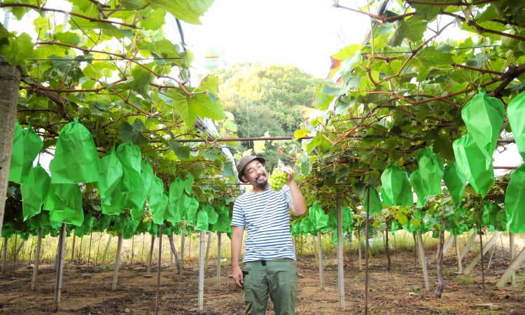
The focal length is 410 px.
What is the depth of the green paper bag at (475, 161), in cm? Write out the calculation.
Opposite edges: (454, 140), (491, 185)
Real span ≈ 23.1 cm
Span in pixels = √((491 - 454)² + (185 - 140)²) = 58 px
Distance = focal length × real span / span in pixels = 410 × 23.1 / 58 = 163.3 cm
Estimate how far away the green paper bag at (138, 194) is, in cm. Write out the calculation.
Opposite edges: (148, 162), (132, 218)
Real span ≈ 33.5 cm
Span in pixels = √((148 - 132)² + (218 - 162)²) = 58 px
Distance = focal length × real span / span in pixels = 410 × 33.5 / 58 = 236.8 cm
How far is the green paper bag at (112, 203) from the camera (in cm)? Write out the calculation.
Opposite edges: (115, 189), (115, 215)
Real span ≈ 14.1 cm
Span in pixels = 215 - 189 = 26 px
Distance = focal length × real span / span in pixels = 410 × 14.1 / 26 = 222.3 cm
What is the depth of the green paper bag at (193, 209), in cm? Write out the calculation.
Opposite edges: (195, 198), (188, 224)
Real span ≈ 30.3 cm
Span in pixels = √((195 - 188)² + (224 - 198)²) = 27 px
Distance = focal length × real span / span in pixels = 410 × 30.3 / 27 = 460.1 cm
